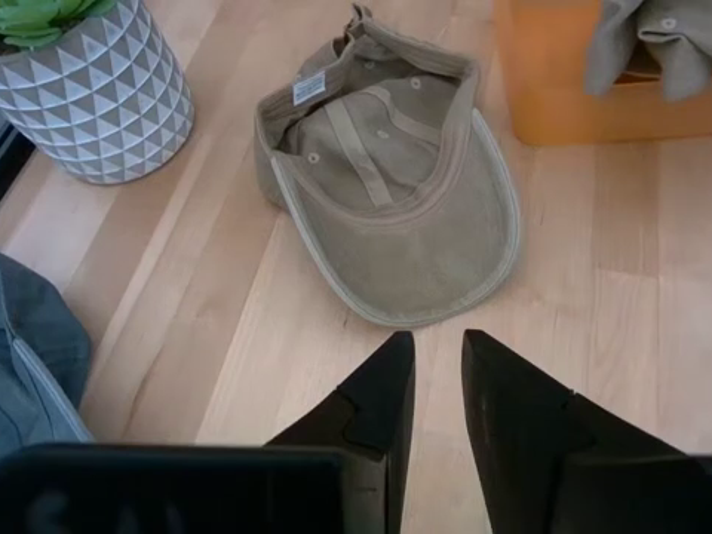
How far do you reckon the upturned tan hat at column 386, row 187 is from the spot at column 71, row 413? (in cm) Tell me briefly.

About 25.4cm.

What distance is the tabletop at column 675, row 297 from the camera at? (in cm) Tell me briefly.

31.6cm or so.

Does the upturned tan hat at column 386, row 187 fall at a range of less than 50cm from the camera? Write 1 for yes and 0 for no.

1

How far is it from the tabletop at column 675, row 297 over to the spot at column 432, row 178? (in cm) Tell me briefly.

19.2cm

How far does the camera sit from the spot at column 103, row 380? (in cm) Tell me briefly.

Approximately 34.0cm.

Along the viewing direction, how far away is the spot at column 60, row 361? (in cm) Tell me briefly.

Maybe 32.6cm.

